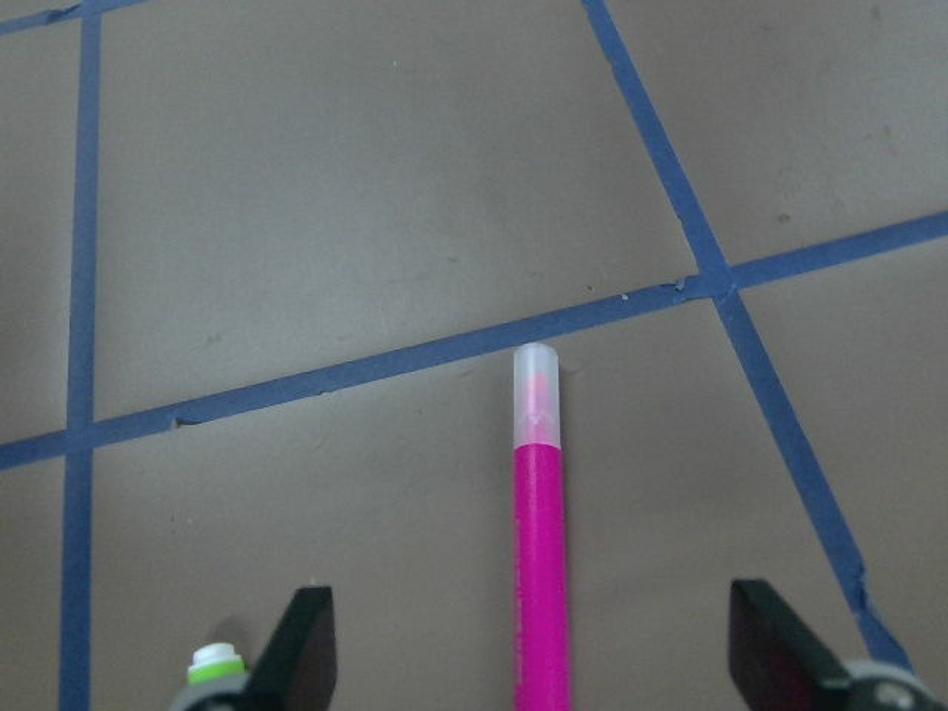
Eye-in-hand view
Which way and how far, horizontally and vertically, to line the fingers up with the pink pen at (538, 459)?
0.8 cm right and 1.8 cm up should do it.

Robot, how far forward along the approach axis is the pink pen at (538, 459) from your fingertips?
Still 6.2 cm.

